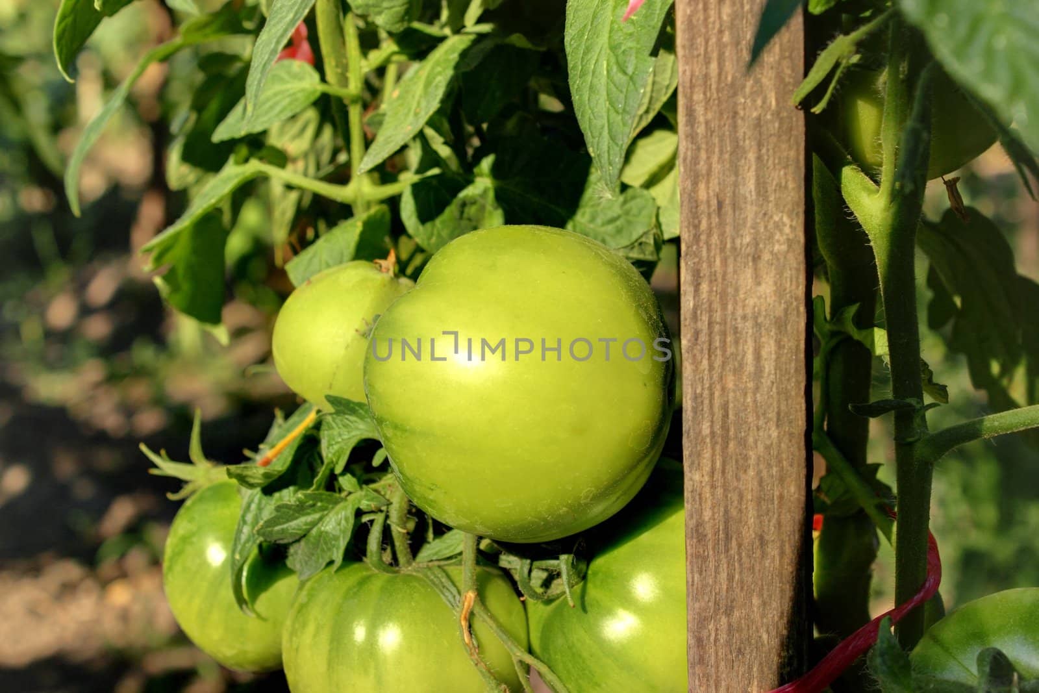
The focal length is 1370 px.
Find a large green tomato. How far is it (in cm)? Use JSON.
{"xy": [517, 382], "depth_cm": 34.1}
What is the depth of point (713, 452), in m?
0.340
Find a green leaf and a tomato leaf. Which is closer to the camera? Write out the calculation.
Green leaf: at (976, 293), depth ~ 45.5 cm
Tomato leaf: at (417, 99), depth ~ 40.4 cm
Comparison: 40.4 < 45.5
Closer to the camera: tomato leaf
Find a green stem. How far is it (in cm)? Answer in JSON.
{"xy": [903, 314], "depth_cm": 33.2}
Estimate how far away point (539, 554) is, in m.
0.395
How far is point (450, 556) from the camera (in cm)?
40.7
